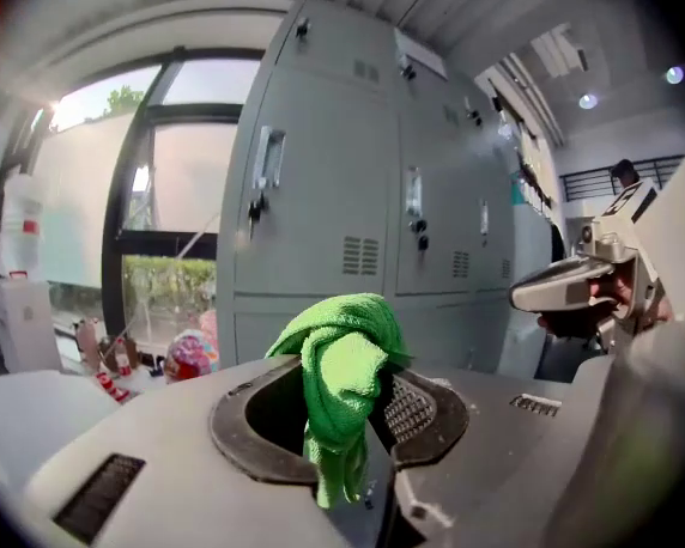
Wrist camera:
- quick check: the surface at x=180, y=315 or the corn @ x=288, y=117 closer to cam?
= not visible
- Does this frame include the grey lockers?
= yes
